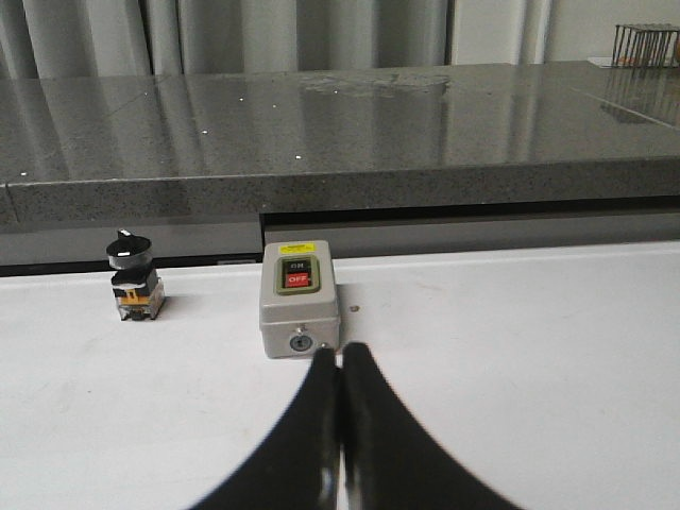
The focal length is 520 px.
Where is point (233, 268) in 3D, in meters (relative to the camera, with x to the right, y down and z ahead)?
(-0.104, 0.026, 0.528)

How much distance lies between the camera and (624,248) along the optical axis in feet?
1.806

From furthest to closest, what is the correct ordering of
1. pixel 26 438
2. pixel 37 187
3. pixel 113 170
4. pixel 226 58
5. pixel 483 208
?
pixel 226 58
pixel 483 208
pixel 113 170
pixel 37 187
pixel 26 438

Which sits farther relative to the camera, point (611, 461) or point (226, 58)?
point (226, 58)

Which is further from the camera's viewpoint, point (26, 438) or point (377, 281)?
point (377, 281)

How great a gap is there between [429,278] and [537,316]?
103 mm

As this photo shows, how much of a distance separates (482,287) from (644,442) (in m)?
0.191

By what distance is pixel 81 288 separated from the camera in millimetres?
498

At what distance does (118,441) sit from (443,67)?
3.045ft

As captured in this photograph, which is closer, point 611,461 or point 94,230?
point 611,461

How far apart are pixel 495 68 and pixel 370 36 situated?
0.255 metres

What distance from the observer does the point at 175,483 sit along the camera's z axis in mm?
303

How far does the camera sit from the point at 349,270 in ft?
1.710

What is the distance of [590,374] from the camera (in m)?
0.377

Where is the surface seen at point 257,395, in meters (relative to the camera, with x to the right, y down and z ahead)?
(-0.055, 0.107, 0.365)

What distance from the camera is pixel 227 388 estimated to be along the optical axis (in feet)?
1.222

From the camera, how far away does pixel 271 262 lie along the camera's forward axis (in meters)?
0.435

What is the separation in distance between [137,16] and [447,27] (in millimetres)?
607

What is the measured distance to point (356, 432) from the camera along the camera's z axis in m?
0.080

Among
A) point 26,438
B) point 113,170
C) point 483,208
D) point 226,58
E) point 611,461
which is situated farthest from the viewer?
point 226,58

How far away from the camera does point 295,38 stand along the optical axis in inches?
40.62

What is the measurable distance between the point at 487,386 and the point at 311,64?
878 mm

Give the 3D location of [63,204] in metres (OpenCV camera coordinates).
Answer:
(-0.252, -0.035, 0.485)
